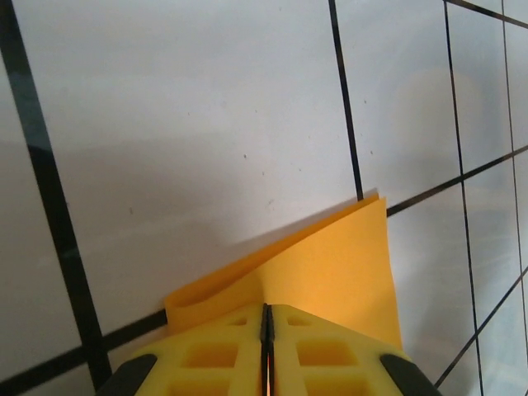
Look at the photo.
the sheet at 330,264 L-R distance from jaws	Right 2.2 cm
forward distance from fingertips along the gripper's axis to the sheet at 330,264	2.5 cm
